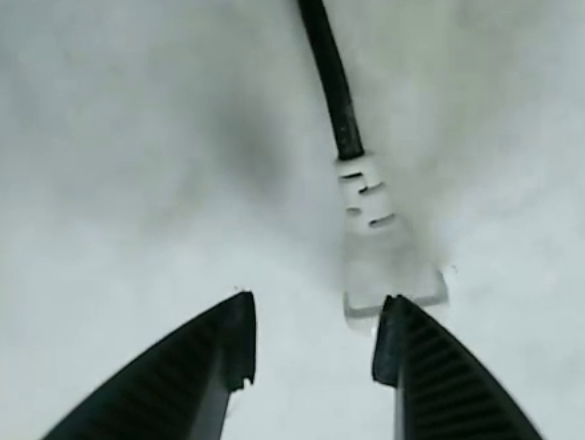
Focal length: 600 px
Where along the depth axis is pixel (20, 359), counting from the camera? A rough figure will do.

0.16 meters

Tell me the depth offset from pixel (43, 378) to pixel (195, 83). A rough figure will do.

-0.04 meters

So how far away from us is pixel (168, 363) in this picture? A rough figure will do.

0.11 meters

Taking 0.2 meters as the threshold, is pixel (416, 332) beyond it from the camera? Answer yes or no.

no

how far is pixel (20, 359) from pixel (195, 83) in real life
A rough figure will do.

0.09 meters

